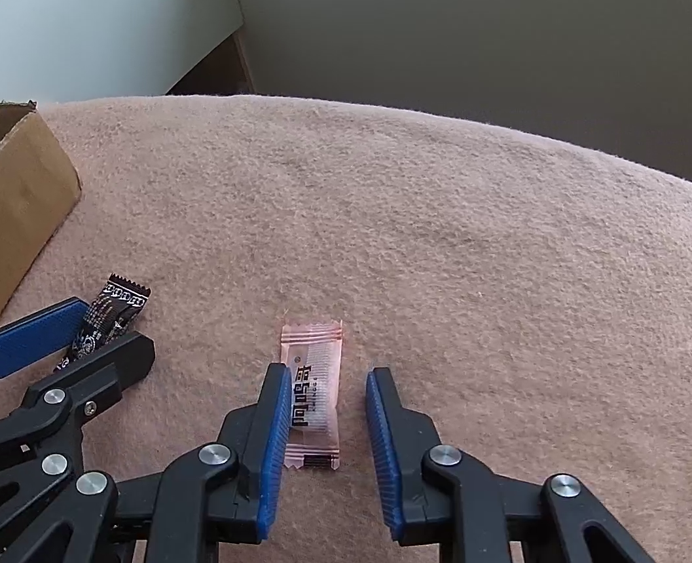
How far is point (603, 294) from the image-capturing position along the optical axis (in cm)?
13.5

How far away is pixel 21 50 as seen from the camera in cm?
26.0

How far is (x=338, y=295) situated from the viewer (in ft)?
0.48

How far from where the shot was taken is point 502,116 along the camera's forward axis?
61.6 cm

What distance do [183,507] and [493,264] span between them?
0.426ft

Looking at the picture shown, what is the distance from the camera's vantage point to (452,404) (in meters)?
0.12

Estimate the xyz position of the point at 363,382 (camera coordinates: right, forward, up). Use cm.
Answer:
(0.6, 12.8, -3.3)

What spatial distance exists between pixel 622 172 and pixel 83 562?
24.4 cm

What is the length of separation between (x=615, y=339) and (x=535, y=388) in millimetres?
40

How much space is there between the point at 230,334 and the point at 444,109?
2.088 ft

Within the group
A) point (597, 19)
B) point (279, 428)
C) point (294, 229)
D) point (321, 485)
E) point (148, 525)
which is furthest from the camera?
point (597, 19)

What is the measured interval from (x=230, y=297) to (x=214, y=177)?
2.79 inches

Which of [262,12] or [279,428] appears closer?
[279,428]

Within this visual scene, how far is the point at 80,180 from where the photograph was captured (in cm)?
19.1

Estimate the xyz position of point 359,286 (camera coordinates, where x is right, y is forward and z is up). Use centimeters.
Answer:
(0.5, 14.6, -0.2)

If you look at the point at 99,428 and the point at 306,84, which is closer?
the point at 99,428

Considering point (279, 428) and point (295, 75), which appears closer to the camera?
point (279, 428)

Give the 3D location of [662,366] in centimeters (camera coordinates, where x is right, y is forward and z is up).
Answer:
(12.2, 11.6, -3.2)

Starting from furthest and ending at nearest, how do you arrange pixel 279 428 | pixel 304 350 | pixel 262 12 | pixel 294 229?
pixel 262 12
pixel 294 229
pixel 304 350
pixel 279 428

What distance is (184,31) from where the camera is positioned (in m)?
0.48

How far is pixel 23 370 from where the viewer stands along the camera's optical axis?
136 millimetres

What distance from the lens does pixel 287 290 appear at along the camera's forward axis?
0.15 meters

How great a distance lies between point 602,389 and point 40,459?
168 millimetres
